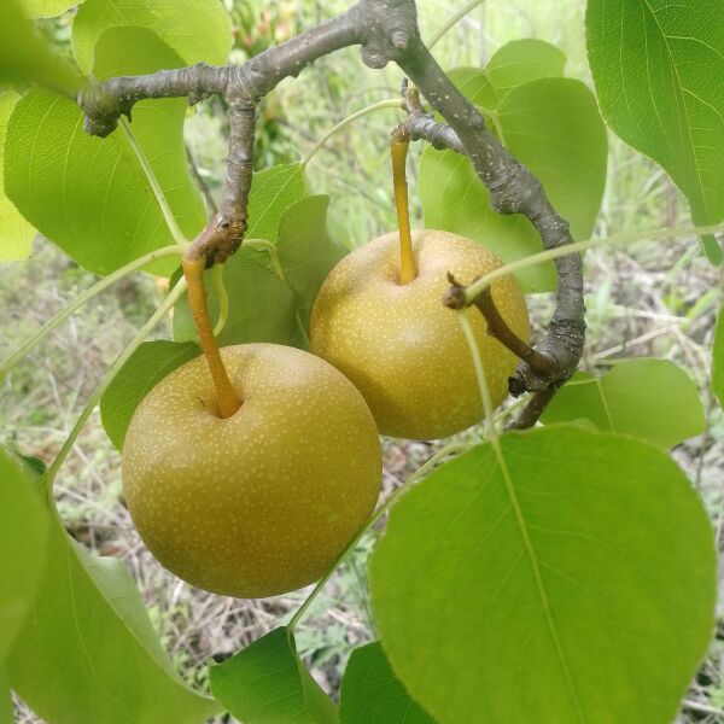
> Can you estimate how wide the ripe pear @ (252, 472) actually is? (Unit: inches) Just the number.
3
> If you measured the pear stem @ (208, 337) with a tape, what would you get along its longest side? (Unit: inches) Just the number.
2
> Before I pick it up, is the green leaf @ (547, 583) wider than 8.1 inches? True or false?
False
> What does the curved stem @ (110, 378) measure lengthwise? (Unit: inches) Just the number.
3
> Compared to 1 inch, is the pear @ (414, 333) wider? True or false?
True
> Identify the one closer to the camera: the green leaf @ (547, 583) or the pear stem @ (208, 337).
green leaf
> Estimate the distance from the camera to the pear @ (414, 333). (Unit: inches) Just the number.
15
